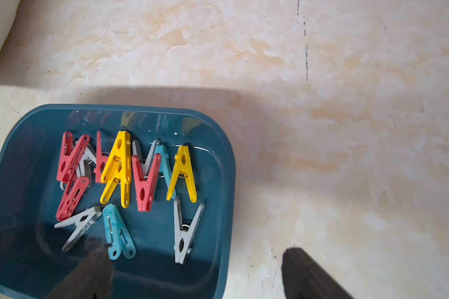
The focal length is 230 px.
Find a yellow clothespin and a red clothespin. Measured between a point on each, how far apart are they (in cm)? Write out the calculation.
Yellow clothespin: pixel (115, 174), depth ≈ 25.4 cm
Red clothespin: pixel (146, 187), depth ≈ 23.4 cm
Difference in the image plane ≈ 3.8 cm
Depth difference = 25.4 − 23.4 = 2.0 cm
Distance = √(difference in the image plane² + depth difference²) = √(3.8² + 2.0²) = 4.3 cm
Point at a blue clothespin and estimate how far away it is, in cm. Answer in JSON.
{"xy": [118, 238], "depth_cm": 23.7}
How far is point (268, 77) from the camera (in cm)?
26.6
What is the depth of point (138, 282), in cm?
23.1
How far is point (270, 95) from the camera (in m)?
0.259
